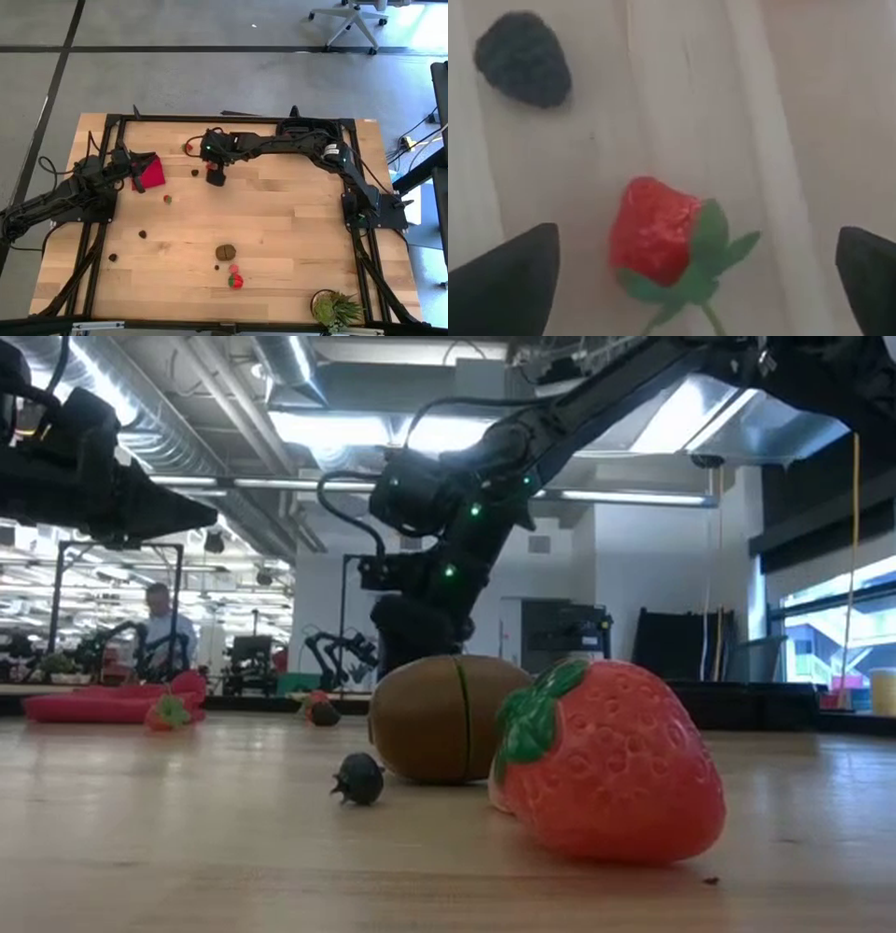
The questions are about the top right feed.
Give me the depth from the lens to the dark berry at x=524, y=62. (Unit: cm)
12.5 cm
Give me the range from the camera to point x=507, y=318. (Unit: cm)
8.1 cm
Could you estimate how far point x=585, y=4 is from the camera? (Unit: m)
0.141 m
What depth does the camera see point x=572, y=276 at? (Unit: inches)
5.1 in
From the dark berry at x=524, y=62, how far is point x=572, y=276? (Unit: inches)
2.6 in
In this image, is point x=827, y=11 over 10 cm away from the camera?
yes
